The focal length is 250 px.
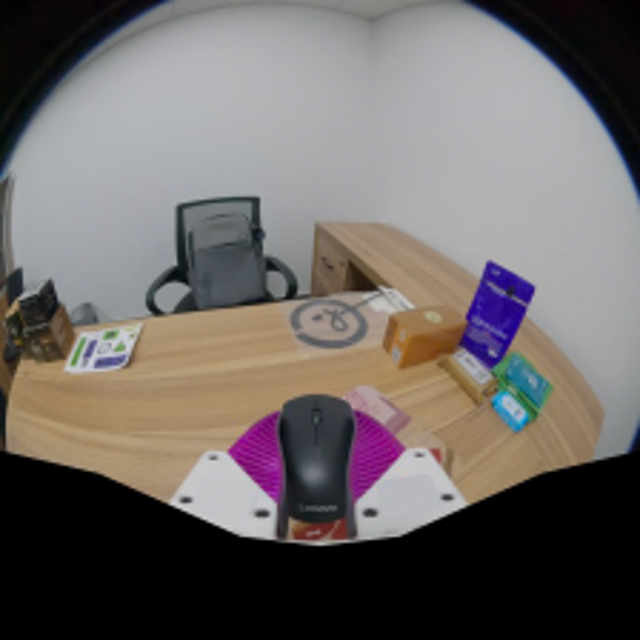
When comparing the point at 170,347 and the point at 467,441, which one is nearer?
the point at 467,441

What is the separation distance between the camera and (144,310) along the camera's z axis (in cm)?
146.9

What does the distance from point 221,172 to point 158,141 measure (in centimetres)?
50.3

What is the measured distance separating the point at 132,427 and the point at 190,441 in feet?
0.328

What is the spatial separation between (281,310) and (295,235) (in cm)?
116.9

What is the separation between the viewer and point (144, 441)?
24.2 cm

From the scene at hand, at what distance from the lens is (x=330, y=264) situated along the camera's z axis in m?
1.127

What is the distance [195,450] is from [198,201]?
1.112 m

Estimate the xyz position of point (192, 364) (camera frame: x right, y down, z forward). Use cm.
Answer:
(-21.4, 7.6, 37.6)

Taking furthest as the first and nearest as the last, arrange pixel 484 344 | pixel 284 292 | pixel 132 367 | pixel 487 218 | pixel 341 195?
pixel 284 292, pixel 341 195, pixel 487 218, pixel 484 344, pixel 132 367

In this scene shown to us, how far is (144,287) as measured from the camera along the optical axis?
1.392 m

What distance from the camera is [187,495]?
2.46 inches

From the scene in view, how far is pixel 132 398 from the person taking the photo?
0.293 metres

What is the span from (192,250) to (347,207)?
1063 millimetres

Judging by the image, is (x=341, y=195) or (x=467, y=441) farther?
(x=341, y=195)

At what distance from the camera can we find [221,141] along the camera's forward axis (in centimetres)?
108.6

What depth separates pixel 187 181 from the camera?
45.35 inches

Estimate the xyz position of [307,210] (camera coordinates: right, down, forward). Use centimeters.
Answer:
(-8.5, -69.8, 150.0)

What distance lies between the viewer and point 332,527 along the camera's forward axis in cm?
19.5

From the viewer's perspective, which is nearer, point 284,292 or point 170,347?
point 170,347

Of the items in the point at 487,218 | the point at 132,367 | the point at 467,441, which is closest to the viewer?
the point at 467,441

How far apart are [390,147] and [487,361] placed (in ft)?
4.455

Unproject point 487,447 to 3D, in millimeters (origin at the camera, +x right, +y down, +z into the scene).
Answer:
(256, 197, 279)
